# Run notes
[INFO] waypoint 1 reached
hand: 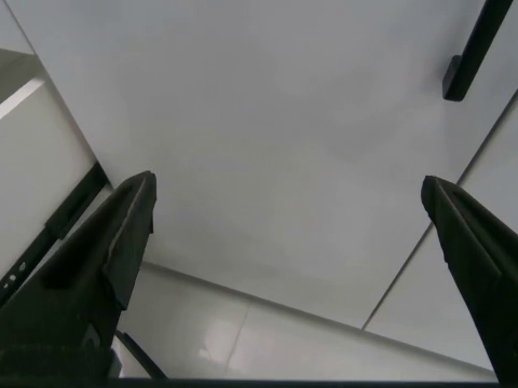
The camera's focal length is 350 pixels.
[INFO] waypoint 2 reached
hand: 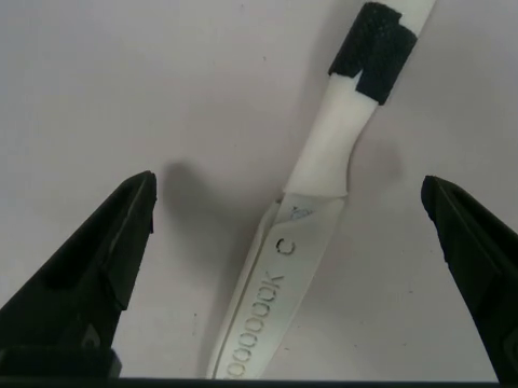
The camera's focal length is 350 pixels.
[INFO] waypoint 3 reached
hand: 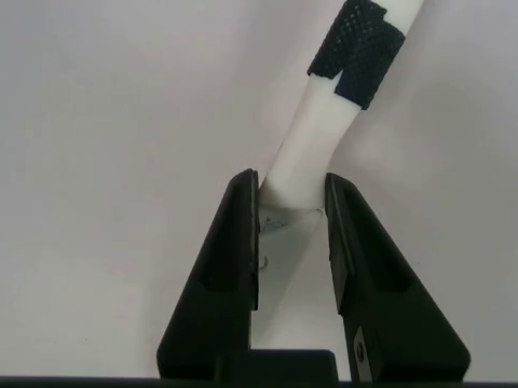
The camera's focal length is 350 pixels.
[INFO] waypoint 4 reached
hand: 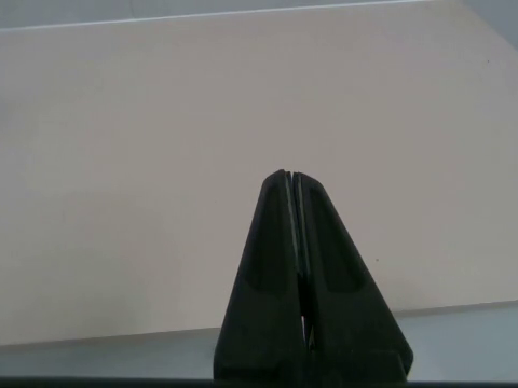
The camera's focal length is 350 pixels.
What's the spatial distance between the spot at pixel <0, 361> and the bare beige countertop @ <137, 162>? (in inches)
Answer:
9.1 inches
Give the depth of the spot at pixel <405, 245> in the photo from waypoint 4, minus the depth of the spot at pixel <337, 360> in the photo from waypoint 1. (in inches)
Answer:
-10.8 inches
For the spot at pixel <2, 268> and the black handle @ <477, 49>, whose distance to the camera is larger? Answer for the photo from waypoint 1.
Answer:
the spot at pixel <2, 268>
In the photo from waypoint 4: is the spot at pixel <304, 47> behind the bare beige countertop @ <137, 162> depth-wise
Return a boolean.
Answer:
true
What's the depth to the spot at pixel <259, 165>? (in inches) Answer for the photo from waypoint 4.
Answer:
16.2 inches
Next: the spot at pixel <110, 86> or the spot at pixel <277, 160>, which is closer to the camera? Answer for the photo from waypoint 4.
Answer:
the spot at pixel <277, 160>
